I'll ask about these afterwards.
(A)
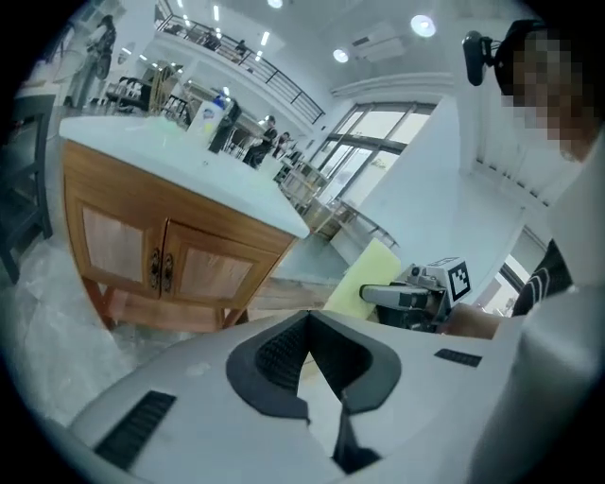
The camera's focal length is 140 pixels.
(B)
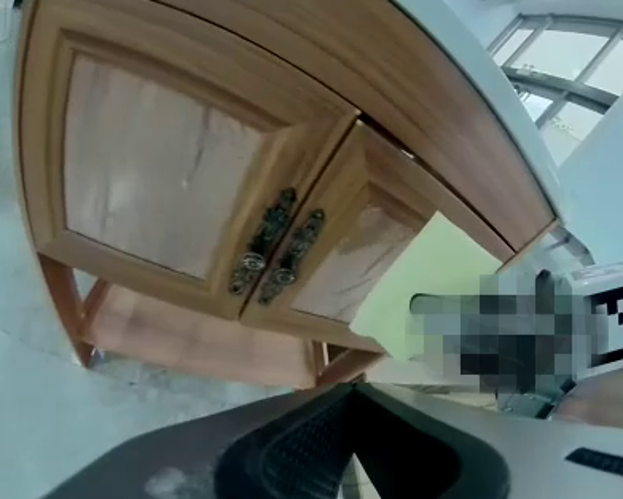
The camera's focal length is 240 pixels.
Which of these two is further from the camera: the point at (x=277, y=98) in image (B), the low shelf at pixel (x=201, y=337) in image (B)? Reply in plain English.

Between the point at (x=277, y=98) in image (B) and the low shelf at pixel (x=201, y=337) in image (B), the greater distance from the camera belongs to the low shelf at pixel (x=201, y=337) in image (B).

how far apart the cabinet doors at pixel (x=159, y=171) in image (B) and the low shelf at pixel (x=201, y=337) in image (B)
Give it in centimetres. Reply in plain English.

The low shelf at pixel (x=201, y=337) in image (B) lies at a distance from the cabinet doors at pixel (x=159, y=171) in image (B) of about 44.1 cm.

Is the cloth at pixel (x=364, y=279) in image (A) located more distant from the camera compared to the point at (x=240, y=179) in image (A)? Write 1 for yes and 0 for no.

0

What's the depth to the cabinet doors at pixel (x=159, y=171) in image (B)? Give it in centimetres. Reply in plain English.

Measured from the camera, the cabinet doors at pixel (x=159, y=171) in image (B) is 18.7 cm away.

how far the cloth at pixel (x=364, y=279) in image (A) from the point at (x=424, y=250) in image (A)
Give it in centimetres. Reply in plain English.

The distance from the cloth at pixel (x=364, y=279) in image (A) to the point at (x=424, y=250) in image (A) is 212.5 cm.

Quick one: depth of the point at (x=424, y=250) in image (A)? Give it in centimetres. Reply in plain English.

The depth at the point at (x=424, y=250) in image (A) is 164.1 cm.

